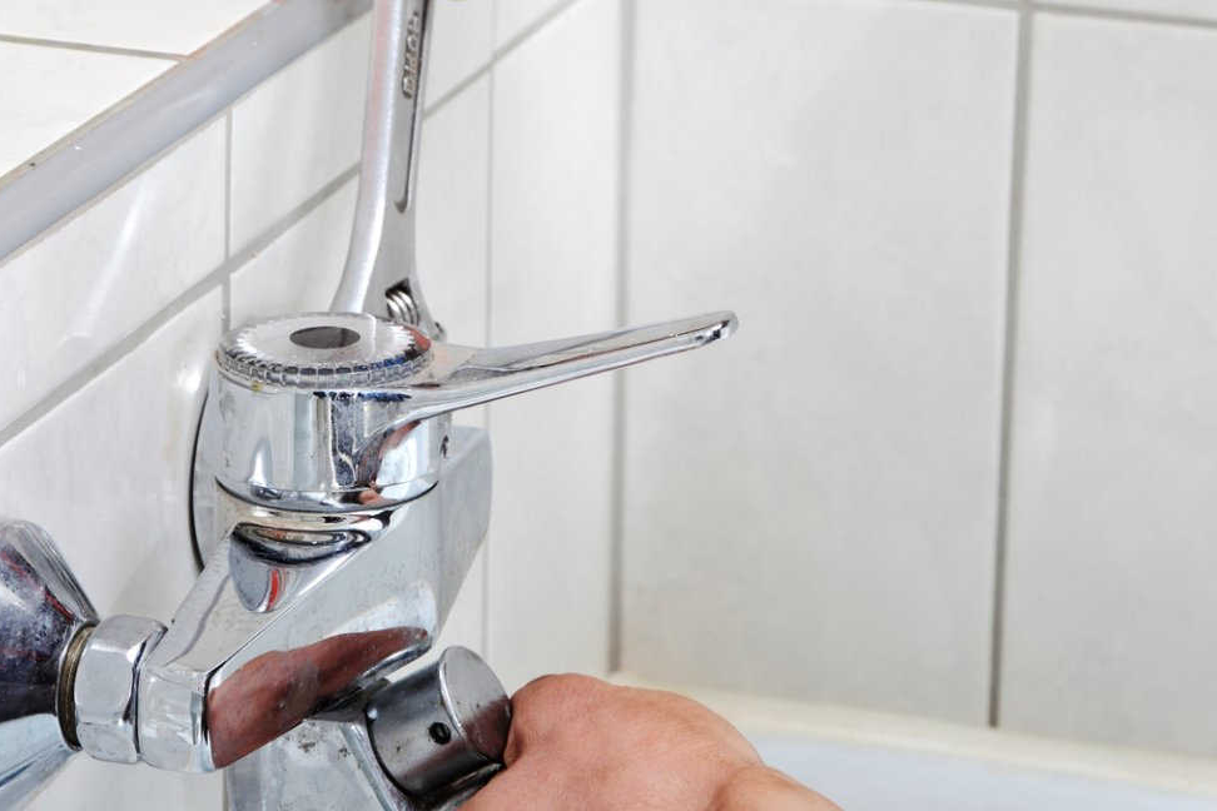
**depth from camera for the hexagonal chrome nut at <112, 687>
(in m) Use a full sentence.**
The distance between the lens and the hexagonal chrome nut at <112, 687> is 0.756 metres.

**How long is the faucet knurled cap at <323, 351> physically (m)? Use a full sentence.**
The estimated length of the faucet knurled cap at <323, 351> is 0.049 metres.

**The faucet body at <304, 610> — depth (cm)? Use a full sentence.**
The camera sees the faucet body at <304, 610> at a depth of 78.2 centimetres.

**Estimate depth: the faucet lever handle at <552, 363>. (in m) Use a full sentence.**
The depth of the faucet lever handle at <552, 363> is 0.760 metres.

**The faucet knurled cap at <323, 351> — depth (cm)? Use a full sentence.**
The depth of the faucet knurled cap at <323, 351> is 79.0 centimetres.

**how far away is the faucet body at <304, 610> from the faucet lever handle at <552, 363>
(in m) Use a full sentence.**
Going straight from the faucet lever handle at <552, 363> to the faucet body at <304, 610> covers 0.081 metres.

